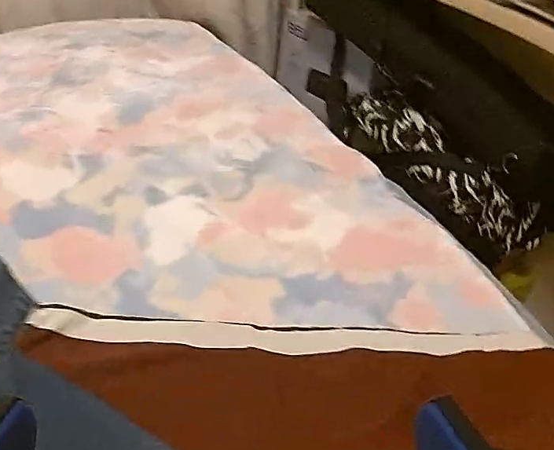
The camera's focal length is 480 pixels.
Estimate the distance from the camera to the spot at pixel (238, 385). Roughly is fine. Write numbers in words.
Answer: sixteen inches
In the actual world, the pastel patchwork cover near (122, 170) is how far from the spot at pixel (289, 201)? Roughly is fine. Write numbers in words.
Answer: ten inches
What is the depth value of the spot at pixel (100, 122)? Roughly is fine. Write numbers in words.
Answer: thirty-two inches
